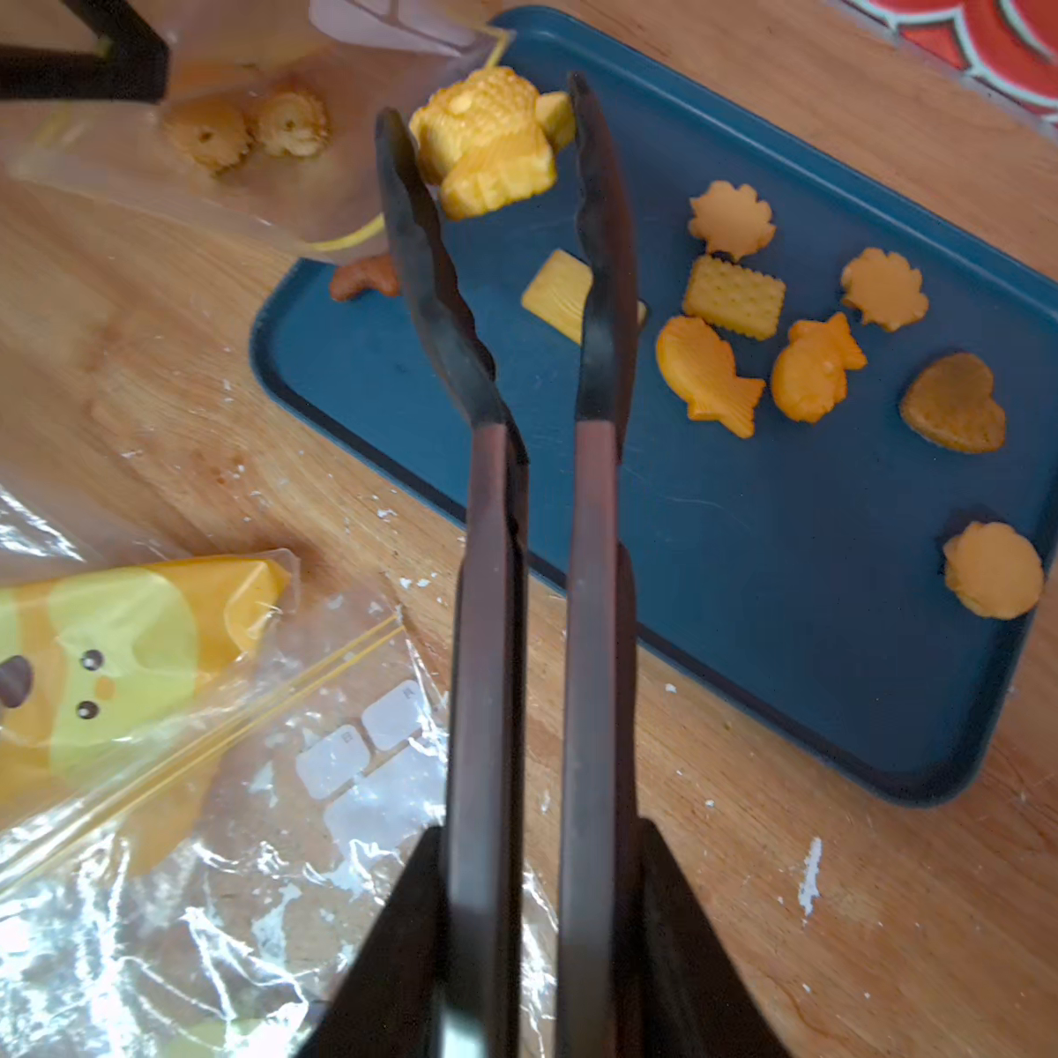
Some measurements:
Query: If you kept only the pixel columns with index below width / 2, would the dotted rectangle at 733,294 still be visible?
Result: no
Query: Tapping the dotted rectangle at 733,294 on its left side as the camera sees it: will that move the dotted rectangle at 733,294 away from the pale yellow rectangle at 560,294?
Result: yes
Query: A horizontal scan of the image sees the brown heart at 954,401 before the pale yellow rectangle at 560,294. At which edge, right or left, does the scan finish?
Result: left
